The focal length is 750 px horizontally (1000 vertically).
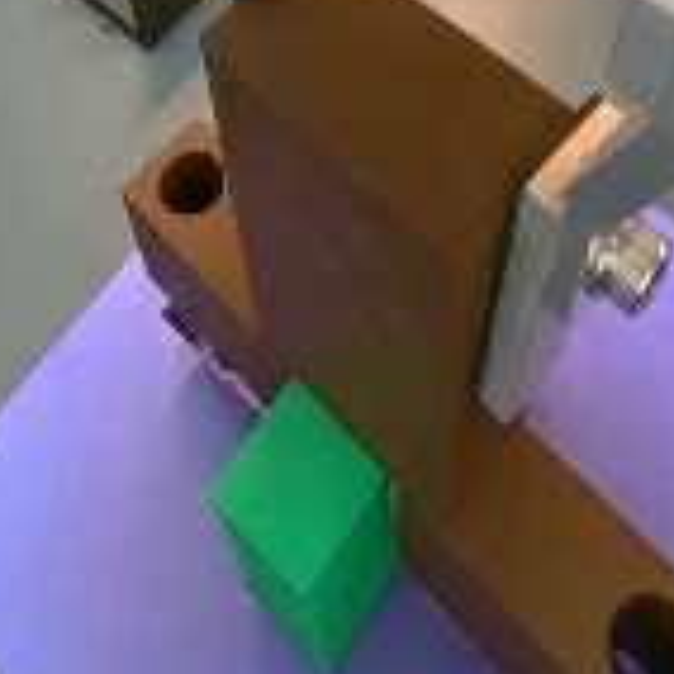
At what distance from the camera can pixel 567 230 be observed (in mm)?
113

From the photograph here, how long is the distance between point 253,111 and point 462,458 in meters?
0.07

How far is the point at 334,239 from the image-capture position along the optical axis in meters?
0.14

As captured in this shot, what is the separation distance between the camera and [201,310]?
23.2 cm

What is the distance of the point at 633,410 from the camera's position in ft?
0.76

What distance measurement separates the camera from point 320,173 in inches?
5.27

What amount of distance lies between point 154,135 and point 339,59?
0.849 feet

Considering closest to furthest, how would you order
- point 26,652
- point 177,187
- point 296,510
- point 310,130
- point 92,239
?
point 310,130, point 296,510, point 26,652, point 177,187, point 92,239

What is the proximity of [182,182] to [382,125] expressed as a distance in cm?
12.5

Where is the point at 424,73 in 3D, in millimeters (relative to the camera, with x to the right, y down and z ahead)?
(16, -35, 135)

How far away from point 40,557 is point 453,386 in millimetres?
154

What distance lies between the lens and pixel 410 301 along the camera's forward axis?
13.1cm

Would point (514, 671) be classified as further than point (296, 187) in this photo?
Yes

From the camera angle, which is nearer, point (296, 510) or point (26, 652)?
point (296, 510)

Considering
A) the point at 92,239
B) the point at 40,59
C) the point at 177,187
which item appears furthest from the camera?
the point at 40,59

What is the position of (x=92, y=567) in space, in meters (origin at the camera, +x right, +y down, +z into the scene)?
(-0.075, 0.053, 0.226)

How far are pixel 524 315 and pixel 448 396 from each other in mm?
20

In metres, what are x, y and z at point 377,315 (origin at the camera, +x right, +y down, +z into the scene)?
(0.008, -0.003, 0.143)

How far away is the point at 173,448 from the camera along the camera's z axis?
0.789 ft

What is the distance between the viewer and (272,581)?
0.18 meters

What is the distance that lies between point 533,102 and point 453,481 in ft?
0.21

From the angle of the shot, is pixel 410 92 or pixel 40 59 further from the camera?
pixel 40 59

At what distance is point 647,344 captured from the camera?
0.793 feet
